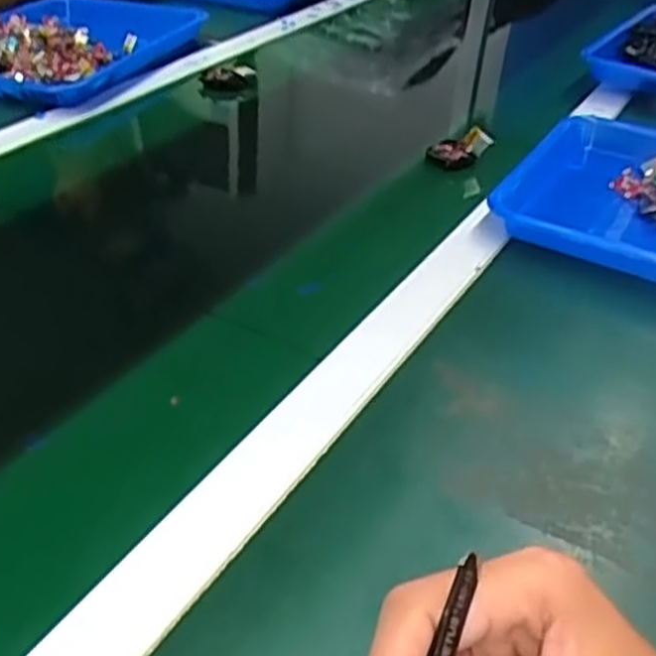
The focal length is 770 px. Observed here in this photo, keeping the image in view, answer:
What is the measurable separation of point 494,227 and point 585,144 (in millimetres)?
200

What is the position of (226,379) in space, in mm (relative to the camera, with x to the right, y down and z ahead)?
(-62, 32, 468)

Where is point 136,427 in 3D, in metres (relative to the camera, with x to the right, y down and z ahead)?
(-0.108, 0.056, 0.426)

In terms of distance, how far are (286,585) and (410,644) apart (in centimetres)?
13.7

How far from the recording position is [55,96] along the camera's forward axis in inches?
30.06

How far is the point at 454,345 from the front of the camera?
0.512 m

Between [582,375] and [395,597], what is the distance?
1.054 ft

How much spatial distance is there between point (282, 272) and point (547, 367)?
19.7cm

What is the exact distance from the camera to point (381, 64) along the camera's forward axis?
1.458 meters

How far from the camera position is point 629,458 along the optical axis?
0.428m

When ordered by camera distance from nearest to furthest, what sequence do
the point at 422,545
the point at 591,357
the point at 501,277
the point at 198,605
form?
the point at 198,605
the point at 422,545
the point at 591,357
the point at 501,277

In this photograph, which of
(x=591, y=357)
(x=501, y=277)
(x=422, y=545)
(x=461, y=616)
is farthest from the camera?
(x=501, y=277)

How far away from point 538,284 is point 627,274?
0.204ft

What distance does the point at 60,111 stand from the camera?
30.33 inches

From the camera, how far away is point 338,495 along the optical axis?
0.385 meters

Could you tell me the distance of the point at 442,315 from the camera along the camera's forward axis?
0.532 m

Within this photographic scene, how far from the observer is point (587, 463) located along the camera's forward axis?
0.427 metres

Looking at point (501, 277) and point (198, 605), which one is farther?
point (501, 277)

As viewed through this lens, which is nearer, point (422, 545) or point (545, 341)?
point (422, 545)

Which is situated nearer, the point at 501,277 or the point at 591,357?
the point at 591,357

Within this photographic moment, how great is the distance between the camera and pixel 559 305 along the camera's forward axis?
22.71 inches

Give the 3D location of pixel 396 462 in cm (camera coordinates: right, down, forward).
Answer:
(3.6, 7.2, 40.8)
